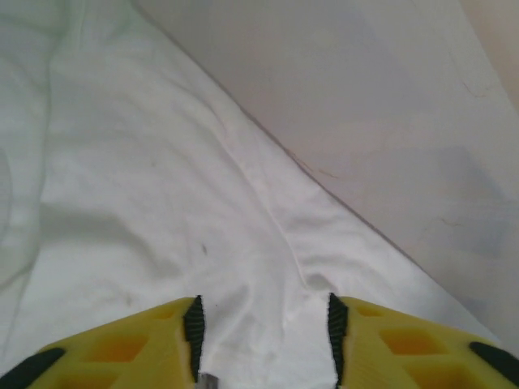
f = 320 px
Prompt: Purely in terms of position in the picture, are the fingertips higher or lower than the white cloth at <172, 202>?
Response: lower

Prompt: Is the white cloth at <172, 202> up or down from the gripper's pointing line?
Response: down

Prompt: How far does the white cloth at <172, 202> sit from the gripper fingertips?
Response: 0.128 metres

